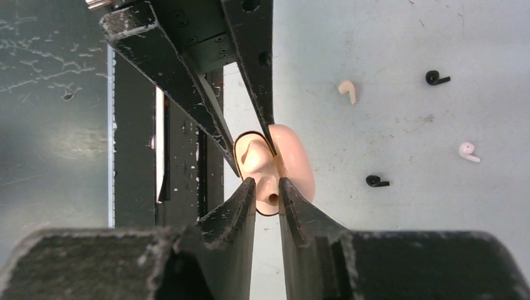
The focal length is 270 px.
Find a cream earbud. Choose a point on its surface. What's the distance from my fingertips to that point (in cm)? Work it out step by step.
Where the fingertips would meet: pixel (265, 182), depth ≈ 14.9 cm
Cream earbud: pixel (345, 85), depth ≈ 33.9 cm
Forward = object depth - fingertip depth = 33.9 - 14.9 = 19.0 cm
Right of the fingertips ≈ 10.0 cm
Down from the fingertips ≈ -9.9 cm
Straight-line distance = √(forward² + right² + down²) = √(19.0² + 10.0² + (-9.9)²) = 23.6 cm
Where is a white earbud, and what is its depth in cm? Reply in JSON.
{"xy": [467, 152], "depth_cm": 32.9}
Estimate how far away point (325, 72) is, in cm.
35.2
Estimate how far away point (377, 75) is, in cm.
34.6
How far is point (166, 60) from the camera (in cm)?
11.7
